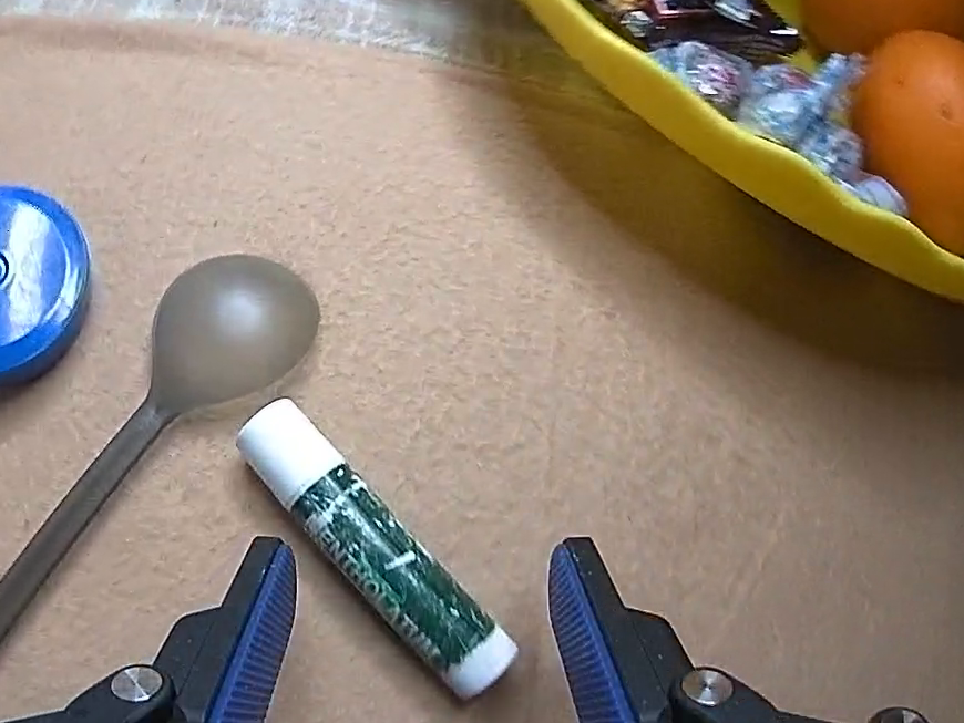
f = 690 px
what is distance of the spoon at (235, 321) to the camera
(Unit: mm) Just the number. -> 148
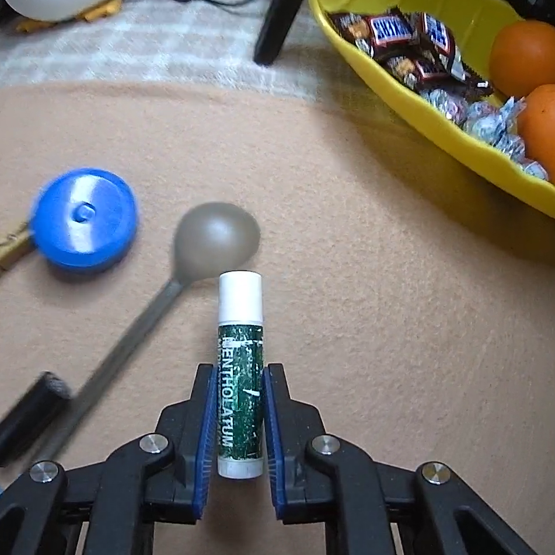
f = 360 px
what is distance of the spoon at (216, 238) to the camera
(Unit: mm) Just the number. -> 157
